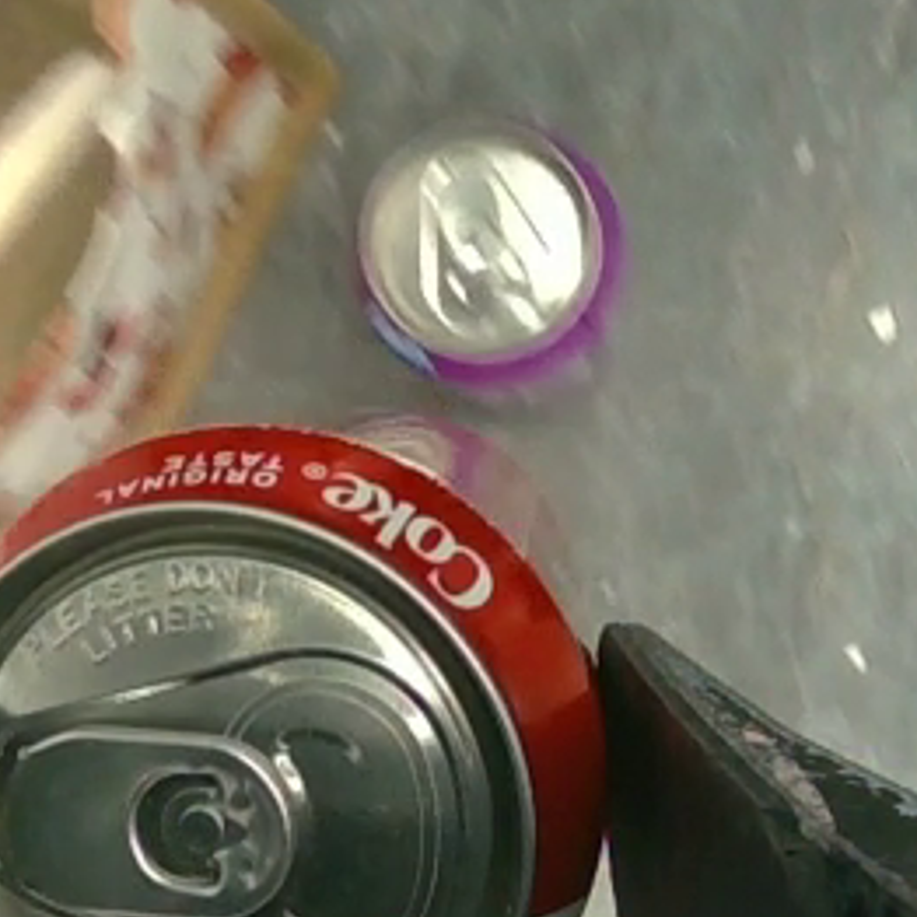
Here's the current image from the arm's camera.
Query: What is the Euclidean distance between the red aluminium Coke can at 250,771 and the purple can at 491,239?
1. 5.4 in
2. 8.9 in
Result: 2
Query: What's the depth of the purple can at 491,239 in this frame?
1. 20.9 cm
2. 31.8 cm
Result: 2
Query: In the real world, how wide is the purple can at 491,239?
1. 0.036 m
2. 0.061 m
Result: 2
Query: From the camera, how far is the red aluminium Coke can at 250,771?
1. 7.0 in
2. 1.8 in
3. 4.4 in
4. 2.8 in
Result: 3
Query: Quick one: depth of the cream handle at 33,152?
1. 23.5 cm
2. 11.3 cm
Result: 1
